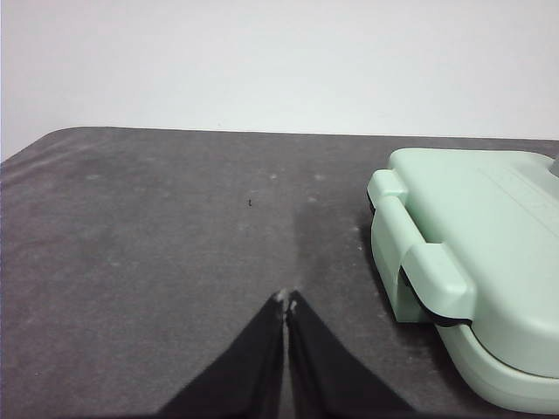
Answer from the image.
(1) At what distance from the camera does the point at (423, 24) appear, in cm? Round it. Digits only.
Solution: 64
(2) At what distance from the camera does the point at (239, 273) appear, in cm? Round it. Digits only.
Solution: 35
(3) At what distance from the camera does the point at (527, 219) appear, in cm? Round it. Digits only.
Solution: 28
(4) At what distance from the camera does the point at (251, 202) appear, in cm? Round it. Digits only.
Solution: 48
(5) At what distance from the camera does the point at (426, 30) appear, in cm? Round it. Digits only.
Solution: 65
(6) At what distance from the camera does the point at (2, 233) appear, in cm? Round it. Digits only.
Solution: 40
